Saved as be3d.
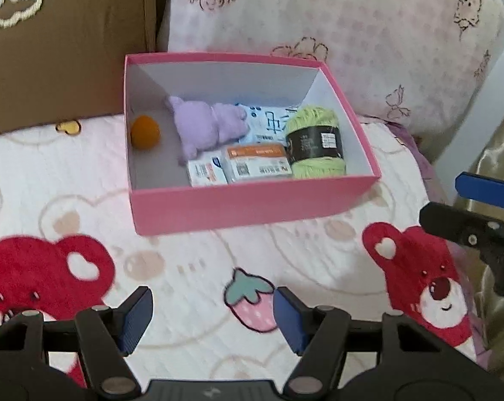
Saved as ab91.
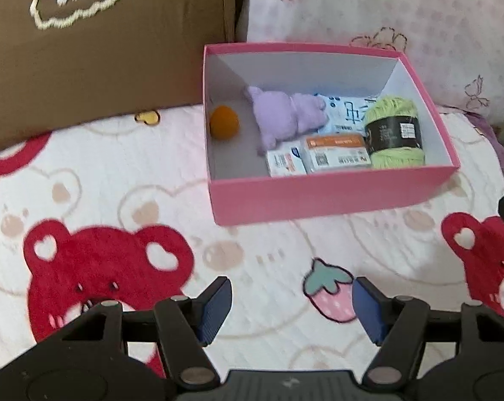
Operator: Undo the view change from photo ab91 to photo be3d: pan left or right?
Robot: left
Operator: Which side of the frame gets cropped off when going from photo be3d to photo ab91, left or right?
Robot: right
